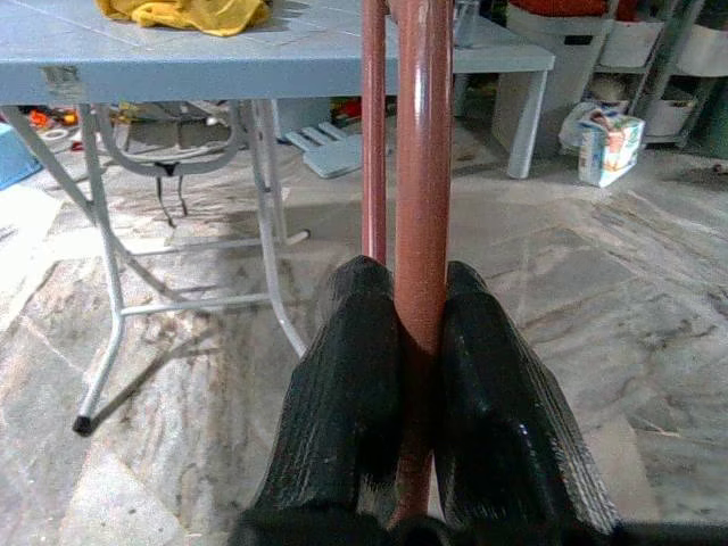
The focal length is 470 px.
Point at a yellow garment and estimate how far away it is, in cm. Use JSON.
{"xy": [221, 17], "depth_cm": 51.9}
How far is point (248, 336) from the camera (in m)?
1.12
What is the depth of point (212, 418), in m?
0.95
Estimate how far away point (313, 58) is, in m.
0.46
